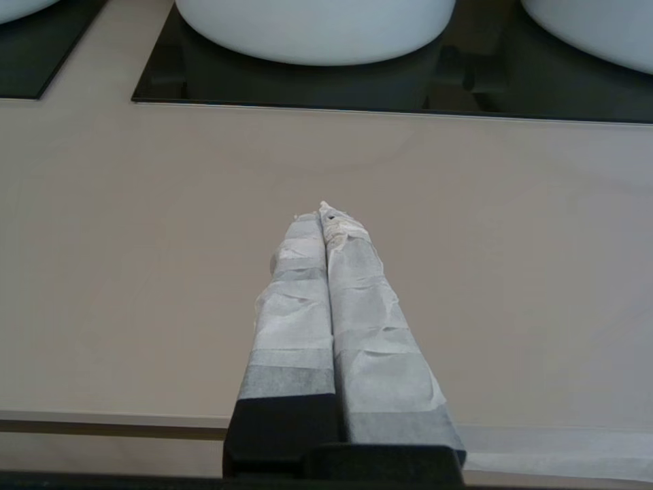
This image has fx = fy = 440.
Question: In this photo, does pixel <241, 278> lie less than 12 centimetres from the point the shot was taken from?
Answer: no

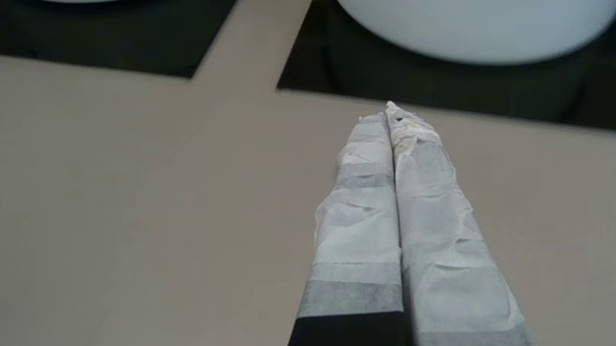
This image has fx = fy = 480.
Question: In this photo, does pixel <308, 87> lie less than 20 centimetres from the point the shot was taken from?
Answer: no

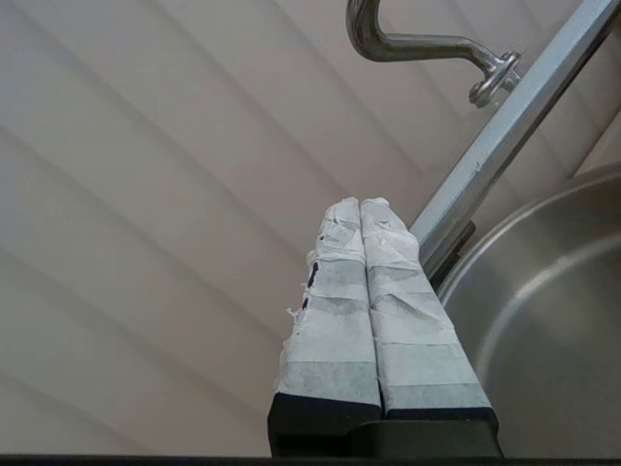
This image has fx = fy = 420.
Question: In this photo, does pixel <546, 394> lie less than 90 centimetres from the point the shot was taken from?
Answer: yes

